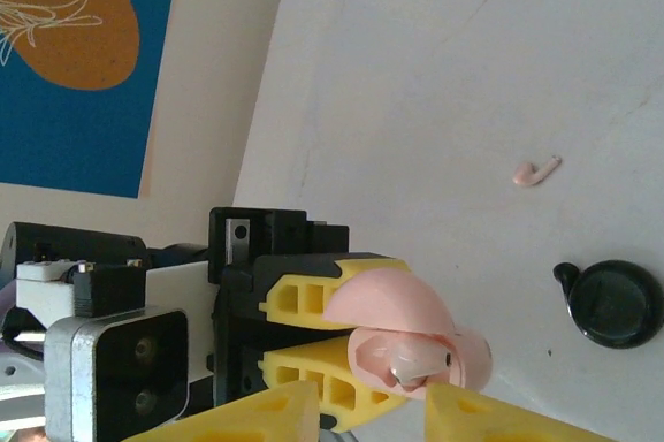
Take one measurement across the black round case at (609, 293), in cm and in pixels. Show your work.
Actual size: about 4.8 cm
Endpoints: (608, 260), (613, 347)
Size in the image = sqrt((613 - 608)^2 + (347 - 260)^2) = 87 px
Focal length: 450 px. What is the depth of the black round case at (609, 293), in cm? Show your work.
Distance from the camera = focal length * actual size / size in the image = 450 * 4.8 / 87 = 24.8 cm
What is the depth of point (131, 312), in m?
0.16
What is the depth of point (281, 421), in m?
0.07
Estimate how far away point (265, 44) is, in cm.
73.5
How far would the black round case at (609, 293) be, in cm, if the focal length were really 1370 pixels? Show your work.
Distance from the camera = focal length * actual size / size in the image = 1370 * 4.8 / 87 = 75.6 cm
